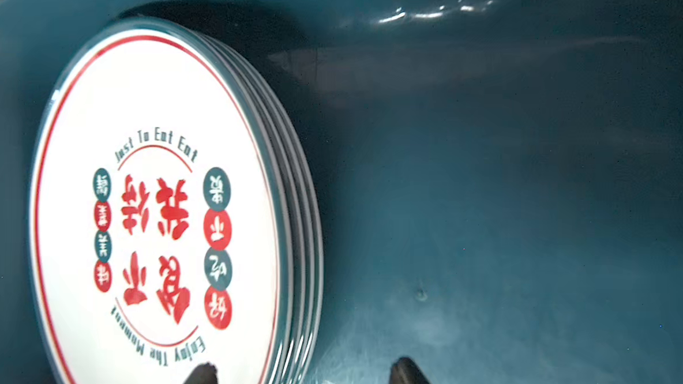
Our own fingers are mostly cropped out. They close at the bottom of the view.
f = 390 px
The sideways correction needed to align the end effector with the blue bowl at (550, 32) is 3 in right.
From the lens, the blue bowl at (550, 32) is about 5 in away.
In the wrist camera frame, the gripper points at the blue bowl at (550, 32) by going up.
